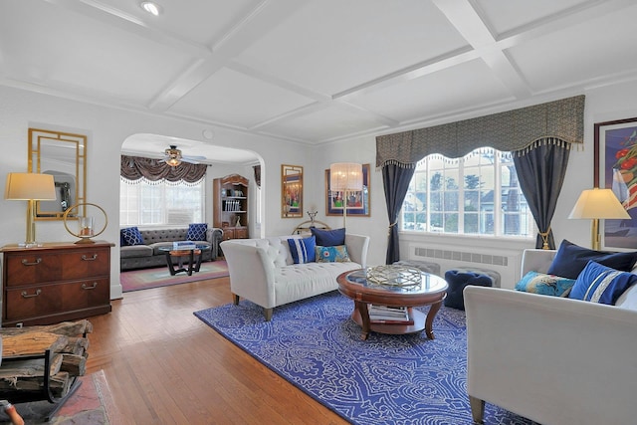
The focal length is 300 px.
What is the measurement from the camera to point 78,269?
3381 millimetres

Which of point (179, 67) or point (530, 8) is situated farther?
point (179, 67)

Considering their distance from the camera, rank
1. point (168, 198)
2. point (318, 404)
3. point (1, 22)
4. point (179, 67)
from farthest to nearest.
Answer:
point (168, 198) > point (179, 67) > point (1, 22) > point (318, 404)

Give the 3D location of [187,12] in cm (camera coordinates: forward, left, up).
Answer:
(214, 93, 142)

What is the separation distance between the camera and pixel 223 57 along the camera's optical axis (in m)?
2.73

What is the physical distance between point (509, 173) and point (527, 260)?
153 centimetres

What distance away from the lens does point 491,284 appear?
11.3 feet

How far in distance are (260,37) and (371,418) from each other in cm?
278

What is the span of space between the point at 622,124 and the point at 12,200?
662 cm

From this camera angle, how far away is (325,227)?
6285 millimetres

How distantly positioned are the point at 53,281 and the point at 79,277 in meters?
0.22

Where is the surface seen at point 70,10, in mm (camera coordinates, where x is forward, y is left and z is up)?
(2104, 1725, 1404)

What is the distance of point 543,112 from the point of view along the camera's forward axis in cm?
364

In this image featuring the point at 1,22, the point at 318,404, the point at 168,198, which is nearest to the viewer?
the point at 318,404

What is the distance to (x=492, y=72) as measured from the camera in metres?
3.06

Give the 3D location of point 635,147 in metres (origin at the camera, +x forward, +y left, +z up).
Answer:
(3.10, -3.25, 0.66)

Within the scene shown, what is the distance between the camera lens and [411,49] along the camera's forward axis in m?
2.62

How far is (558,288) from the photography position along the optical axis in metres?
2.18

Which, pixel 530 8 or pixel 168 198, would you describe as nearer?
pixel 530 8

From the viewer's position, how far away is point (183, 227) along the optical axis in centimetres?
763

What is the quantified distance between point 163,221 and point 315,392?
276 inches

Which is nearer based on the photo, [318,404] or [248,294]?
[318,404]

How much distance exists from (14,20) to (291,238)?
10.7 feet
